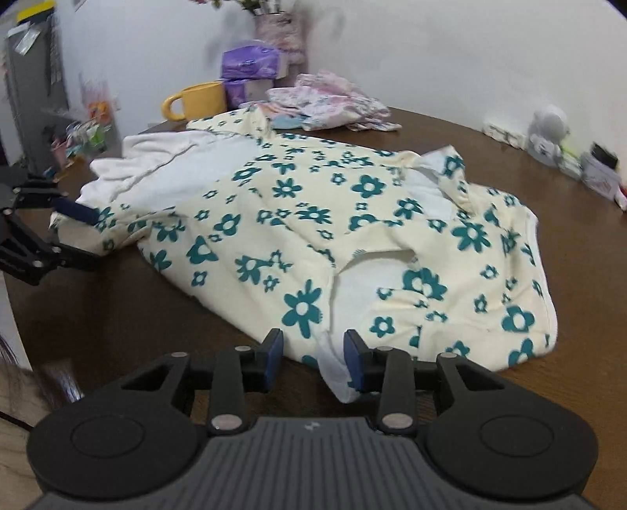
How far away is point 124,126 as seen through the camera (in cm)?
133.7

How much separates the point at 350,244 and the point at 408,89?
1.995 ft

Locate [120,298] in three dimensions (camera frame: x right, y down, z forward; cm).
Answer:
(-15.1, 2.5, 19.2)

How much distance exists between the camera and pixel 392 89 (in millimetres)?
618

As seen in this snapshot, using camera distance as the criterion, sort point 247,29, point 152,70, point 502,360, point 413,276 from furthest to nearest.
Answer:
point 152,70
point 247,29
point 413,276
point 502,360

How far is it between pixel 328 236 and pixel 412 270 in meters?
0.071

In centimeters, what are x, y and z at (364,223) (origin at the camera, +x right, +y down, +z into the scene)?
(4.3, -3.6, 24.4)

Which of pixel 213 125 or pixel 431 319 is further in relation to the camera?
pixel 213 125

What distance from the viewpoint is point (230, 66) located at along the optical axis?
0.523 m

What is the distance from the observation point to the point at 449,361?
0.084 metres

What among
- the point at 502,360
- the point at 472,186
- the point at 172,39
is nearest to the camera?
the point at 502,360

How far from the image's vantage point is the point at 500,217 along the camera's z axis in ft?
0.758

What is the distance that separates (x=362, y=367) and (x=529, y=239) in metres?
0.216

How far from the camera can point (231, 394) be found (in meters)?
0.068

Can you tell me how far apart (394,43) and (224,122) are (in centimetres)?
46.7

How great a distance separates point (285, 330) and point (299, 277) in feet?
0.124

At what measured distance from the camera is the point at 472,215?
22.8cm

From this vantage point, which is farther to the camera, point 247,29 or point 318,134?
point 247,29

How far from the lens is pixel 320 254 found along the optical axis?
0.207 m

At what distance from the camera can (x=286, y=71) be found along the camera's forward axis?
0.579 m

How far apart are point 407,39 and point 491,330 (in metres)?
0.687

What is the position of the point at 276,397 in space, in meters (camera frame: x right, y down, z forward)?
(-0.020, 0.071, 0.146)

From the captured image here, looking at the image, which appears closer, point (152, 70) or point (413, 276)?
point (413, 276)
